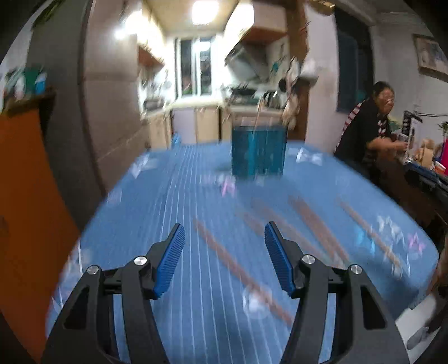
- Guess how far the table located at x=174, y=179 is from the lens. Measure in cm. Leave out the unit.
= 44.7
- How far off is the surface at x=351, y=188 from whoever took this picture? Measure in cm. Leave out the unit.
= 38.3
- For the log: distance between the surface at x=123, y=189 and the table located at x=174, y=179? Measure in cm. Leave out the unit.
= 14.9
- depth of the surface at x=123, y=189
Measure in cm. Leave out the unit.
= 41.3
